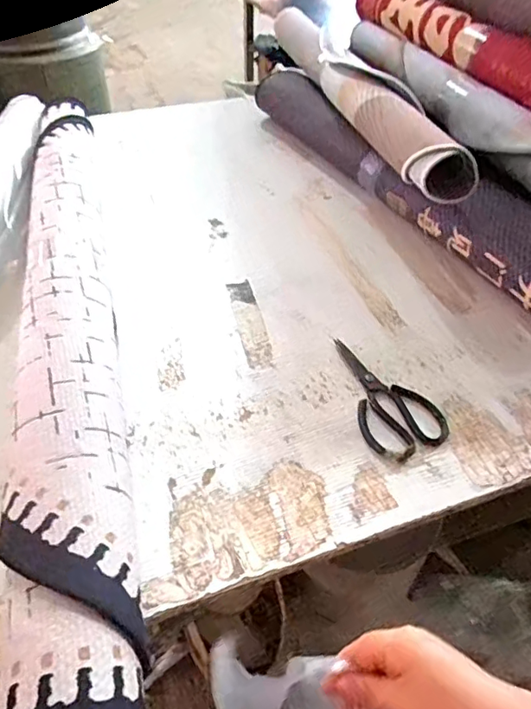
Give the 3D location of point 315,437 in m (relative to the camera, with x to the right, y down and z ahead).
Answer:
(0.063, 0.105, 0.685)

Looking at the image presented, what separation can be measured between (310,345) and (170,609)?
0.401 m

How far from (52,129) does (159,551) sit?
0.833 meters

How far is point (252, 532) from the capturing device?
1.959 feet

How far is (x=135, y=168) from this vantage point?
1133mm

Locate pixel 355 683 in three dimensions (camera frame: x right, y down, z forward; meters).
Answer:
(0.060, 0.222, 0.365)

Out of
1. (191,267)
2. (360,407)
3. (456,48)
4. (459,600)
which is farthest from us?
(459,600)

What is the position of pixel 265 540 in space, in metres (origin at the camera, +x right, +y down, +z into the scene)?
(0.000, 0.204, 0.592)

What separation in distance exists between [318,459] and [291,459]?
3.4 centimetres

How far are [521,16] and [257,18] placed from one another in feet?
5.196

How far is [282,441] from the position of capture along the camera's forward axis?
0.680 metres

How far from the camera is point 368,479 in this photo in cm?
64.3

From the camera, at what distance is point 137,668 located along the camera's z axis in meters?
0.453

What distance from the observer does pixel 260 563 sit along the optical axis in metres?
0.573

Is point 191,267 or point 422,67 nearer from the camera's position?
point 191,267

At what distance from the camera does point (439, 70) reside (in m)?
1.056

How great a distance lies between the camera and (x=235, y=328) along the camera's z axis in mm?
819

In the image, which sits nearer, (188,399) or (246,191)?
(188,399)

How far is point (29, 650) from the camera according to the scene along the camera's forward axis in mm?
426

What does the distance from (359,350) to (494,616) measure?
80.8cm

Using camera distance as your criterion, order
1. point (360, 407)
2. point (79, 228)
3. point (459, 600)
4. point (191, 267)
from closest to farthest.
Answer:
point (360, 407) < point (79, 228) < point (191, 267) < point (459, 600)

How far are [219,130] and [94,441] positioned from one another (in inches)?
36.86

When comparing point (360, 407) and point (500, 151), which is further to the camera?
point (500, 151)
